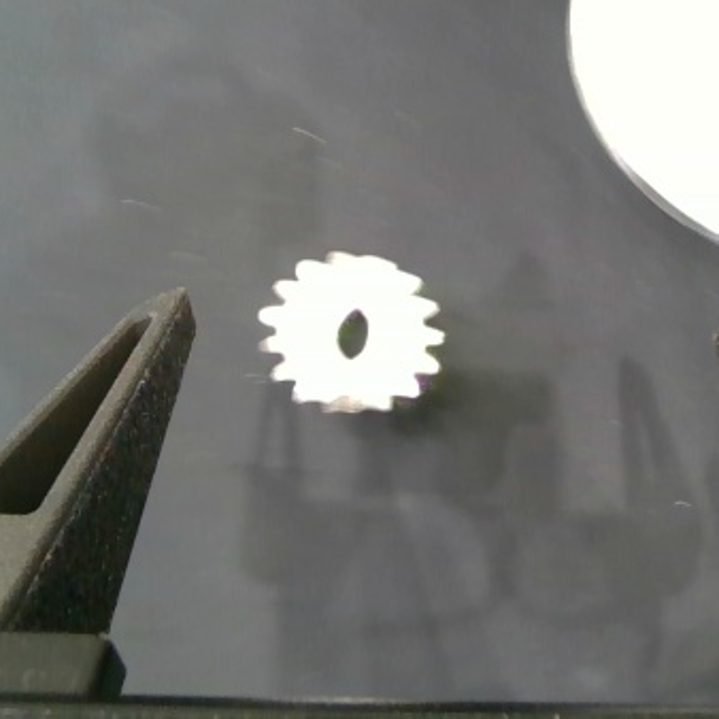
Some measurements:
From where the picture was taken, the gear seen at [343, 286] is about 18.0 cm away.
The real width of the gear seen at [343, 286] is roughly 4.4 cm.
